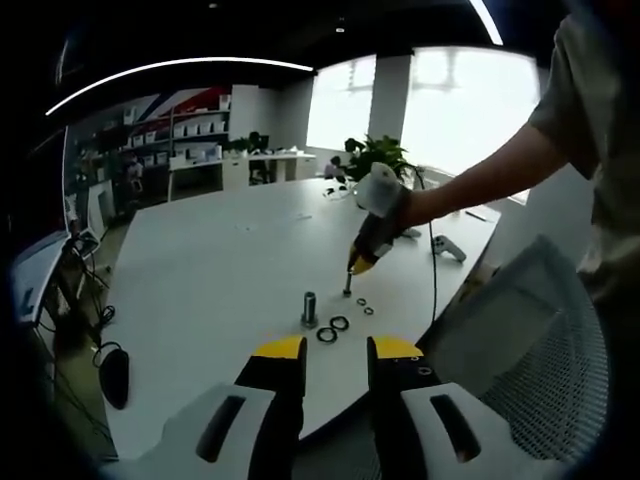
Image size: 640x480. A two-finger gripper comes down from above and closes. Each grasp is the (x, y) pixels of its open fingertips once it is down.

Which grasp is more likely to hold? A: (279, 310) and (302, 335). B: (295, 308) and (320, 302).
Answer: B

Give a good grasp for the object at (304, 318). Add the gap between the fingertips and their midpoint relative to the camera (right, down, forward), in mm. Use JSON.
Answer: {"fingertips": [[291, 312], [327, 304]], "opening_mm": 64, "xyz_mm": [-40, 109, 344]}

